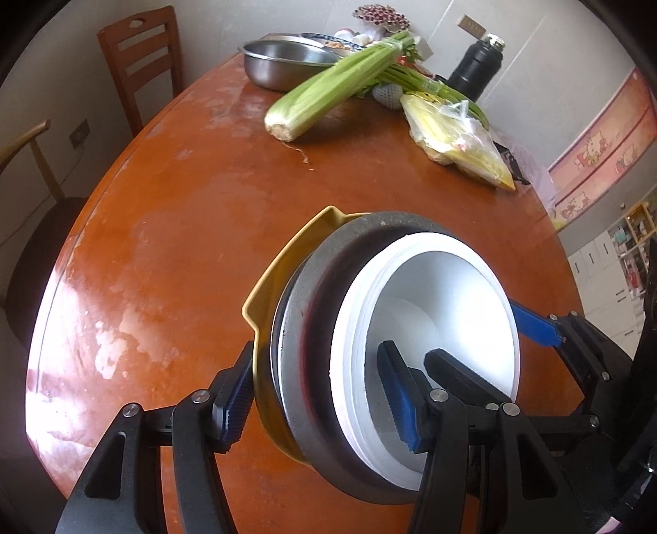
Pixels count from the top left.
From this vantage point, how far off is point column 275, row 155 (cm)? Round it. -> Around 23 centimeters.
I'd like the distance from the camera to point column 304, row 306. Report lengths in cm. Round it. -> Close to 9 centimeters.
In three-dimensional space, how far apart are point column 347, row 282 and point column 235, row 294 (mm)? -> I get 99 millimeters.
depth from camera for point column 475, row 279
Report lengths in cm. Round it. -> Roughly 11 centimeters from the viewpoint.
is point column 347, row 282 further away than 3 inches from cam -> Yes.
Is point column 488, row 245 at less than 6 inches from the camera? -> No.
